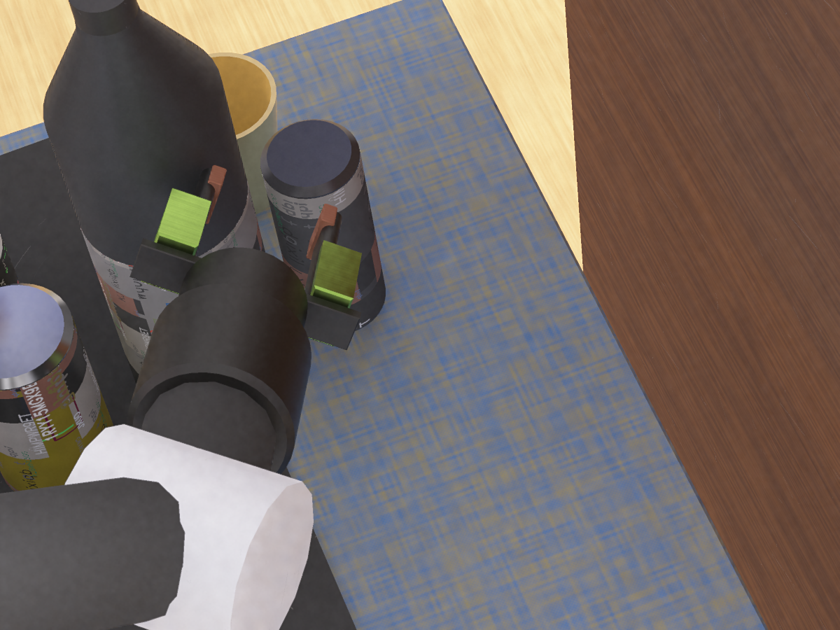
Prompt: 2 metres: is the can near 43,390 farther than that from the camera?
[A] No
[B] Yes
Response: [A] No

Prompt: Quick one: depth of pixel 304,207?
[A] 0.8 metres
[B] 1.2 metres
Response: [B] 1.2 metres

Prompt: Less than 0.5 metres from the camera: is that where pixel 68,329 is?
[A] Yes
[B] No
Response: [B] No

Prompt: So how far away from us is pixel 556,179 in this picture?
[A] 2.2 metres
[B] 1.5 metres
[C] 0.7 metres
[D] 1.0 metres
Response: [A] 2.2 metres

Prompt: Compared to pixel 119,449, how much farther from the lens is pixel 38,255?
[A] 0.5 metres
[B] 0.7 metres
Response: [A] 0.5 metres

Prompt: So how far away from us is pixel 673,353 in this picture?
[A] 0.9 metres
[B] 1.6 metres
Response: [B] 1.6 metres

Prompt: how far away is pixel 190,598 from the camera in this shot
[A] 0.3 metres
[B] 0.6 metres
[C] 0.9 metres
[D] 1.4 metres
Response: [C] 0.9 metres

